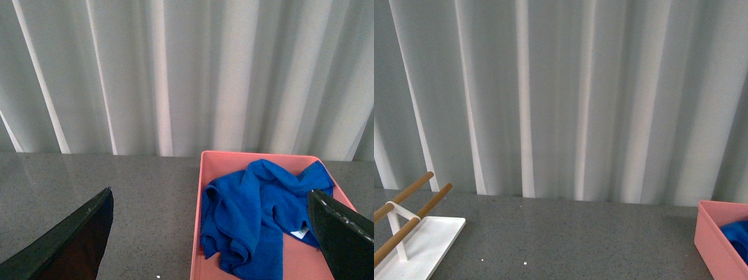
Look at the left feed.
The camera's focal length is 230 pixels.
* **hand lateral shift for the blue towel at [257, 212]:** right: 117 mm
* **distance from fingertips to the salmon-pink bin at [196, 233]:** 244 mm
